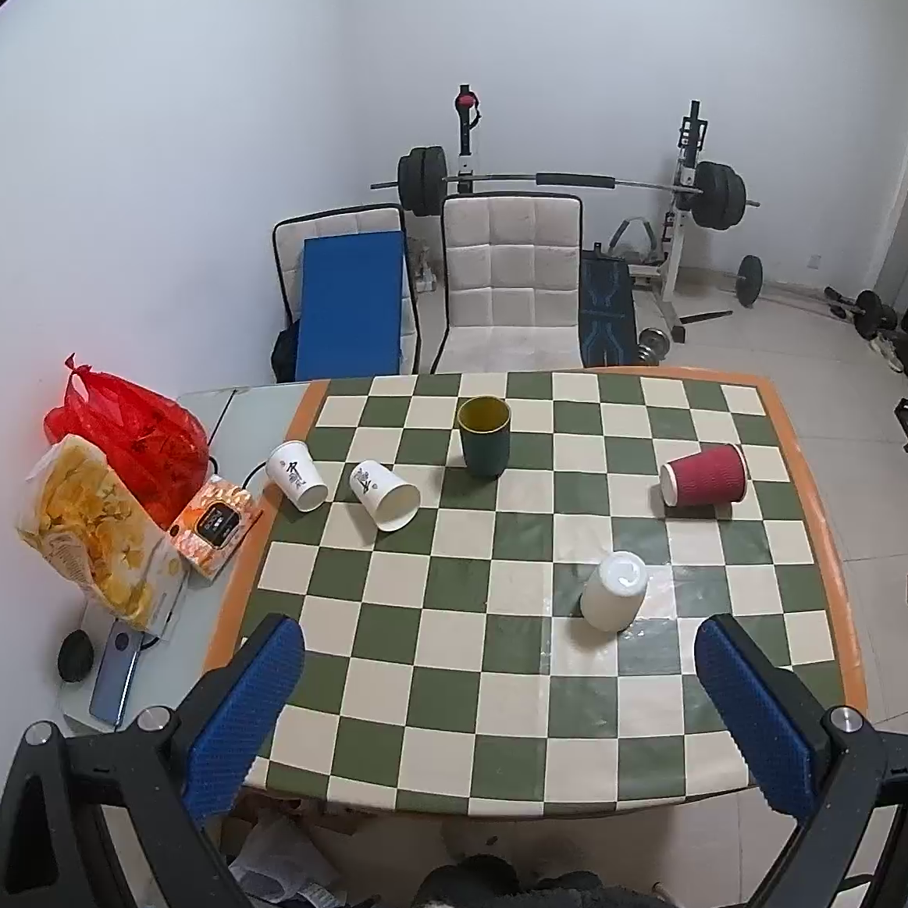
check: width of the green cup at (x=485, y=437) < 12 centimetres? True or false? true
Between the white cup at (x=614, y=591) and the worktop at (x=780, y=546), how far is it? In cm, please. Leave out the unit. 31.7
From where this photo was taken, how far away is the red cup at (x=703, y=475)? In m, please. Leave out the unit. 0.614
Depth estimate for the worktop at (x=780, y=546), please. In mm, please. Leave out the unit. 615
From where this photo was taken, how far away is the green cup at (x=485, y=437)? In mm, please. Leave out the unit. 631
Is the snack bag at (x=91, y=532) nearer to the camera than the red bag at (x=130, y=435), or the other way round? snack bag
